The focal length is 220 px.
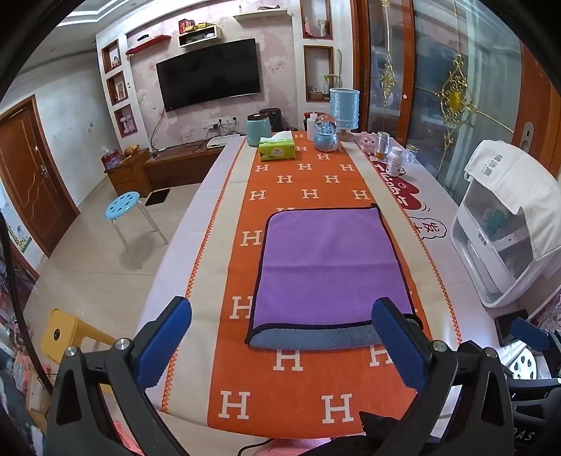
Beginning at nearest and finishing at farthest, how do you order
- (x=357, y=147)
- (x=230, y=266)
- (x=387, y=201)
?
(x=230, y=266)
(x=387, y=201)
(x=357, y=147)

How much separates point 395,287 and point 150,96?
2.83 meters

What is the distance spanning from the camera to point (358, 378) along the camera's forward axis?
10.32 inches

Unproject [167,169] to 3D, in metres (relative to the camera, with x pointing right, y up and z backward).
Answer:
(-1.248, 0.754, -2.098)

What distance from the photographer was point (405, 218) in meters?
0.51

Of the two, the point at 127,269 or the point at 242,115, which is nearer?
the point at 127,269

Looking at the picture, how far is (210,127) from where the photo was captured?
84.68 inches

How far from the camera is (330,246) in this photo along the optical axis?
0.46 meters

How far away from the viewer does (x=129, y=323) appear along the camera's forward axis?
1.12 m

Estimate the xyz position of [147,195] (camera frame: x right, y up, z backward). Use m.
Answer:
(-1.581, 0.501, -2.203)

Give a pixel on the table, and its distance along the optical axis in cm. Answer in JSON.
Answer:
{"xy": [210, 196], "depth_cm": 63.9}

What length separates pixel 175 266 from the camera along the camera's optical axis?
1.466 ft

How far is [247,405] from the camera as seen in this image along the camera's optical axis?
0.24 metres

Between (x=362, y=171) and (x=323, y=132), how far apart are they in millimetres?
240

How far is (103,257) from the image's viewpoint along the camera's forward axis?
5.100ft

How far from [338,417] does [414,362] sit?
0.27 metres

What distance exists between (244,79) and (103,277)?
2.31 m

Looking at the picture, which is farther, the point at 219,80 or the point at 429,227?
the point at 219,80
